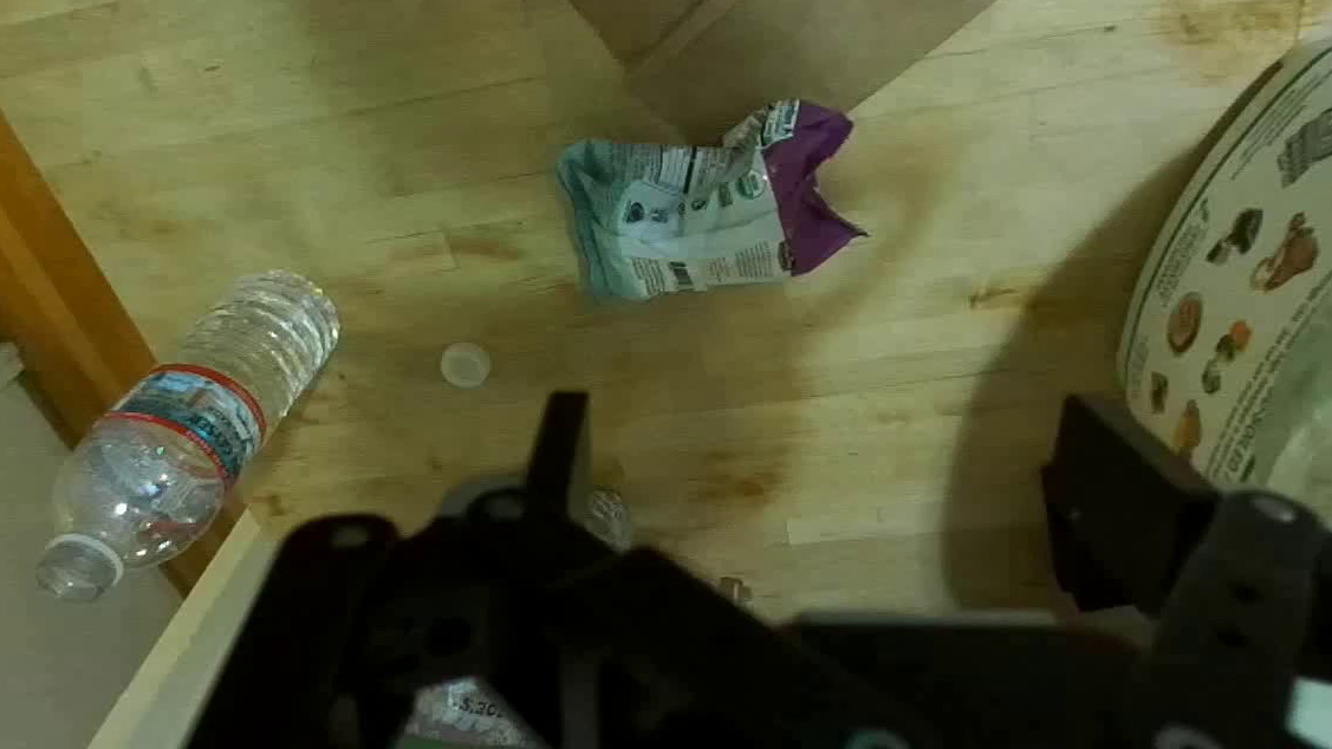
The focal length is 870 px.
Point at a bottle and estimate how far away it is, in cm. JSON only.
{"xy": [148, 475], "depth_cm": 35.4}
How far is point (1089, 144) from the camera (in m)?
0.407
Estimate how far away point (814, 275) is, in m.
0.456
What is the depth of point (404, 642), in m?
0.109
